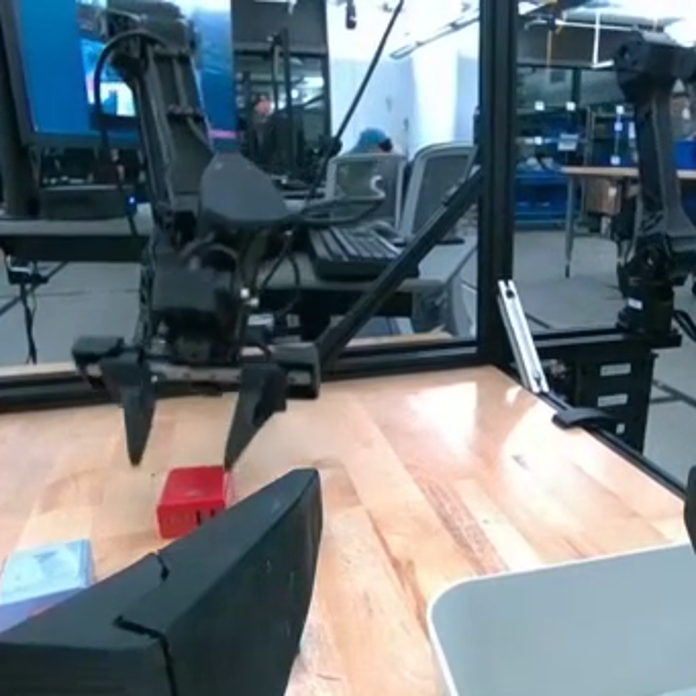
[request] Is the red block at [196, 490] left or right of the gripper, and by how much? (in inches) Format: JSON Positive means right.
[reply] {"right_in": -7.1}
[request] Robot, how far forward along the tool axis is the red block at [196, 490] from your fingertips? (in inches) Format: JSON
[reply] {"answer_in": 12.1}
